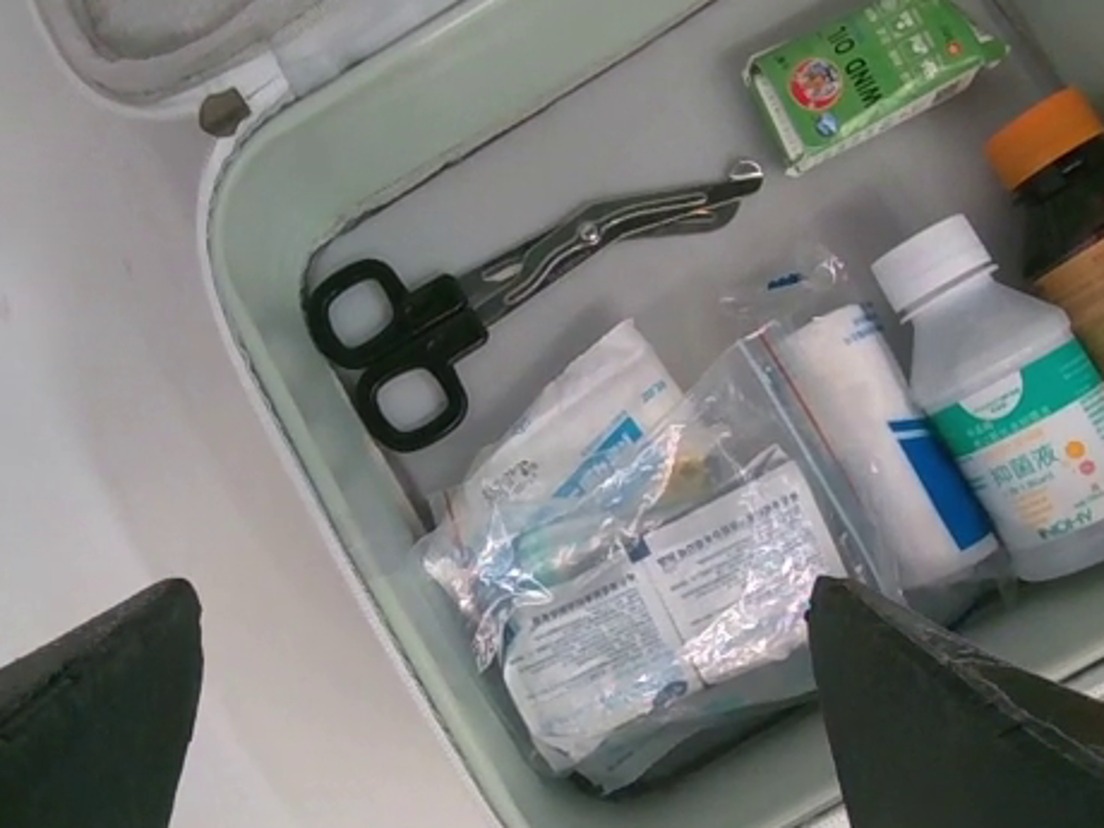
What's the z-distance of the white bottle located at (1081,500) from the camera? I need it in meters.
0.267 meters
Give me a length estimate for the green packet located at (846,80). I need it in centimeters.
6.2 centimeters
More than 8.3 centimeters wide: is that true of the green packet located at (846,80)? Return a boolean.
false
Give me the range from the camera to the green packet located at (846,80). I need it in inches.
11.8 inches
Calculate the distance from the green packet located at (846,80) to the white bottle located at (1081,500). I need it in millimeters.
135 millimeters
